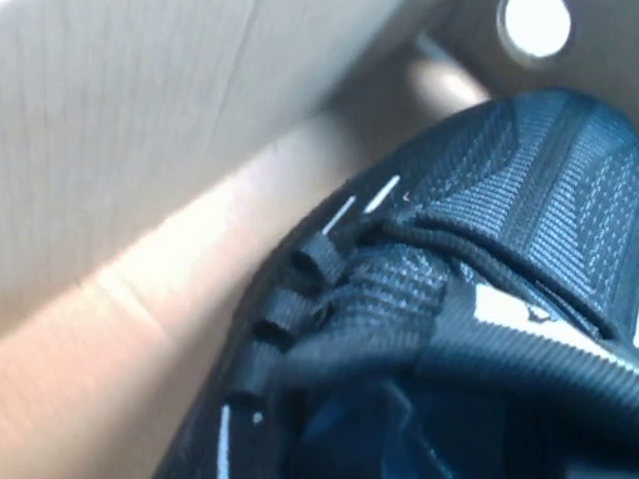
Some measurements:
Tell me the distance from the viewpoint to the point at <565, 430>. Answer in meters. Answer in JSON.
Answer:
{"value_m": 0.085}
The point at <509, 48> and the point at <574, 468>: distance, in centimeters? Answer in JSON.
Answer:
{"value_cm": 20.5}
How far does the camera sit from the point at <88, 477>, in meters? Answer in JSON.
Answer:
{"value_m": 0.196}
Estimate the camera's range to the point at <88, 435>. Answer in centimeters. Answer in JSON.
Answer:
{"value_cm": 20.1}
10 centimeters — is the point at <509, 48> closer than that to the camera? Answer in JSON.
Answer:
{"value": false}
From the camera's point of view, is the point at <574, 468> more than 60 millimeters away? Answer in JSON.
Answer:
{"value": true}
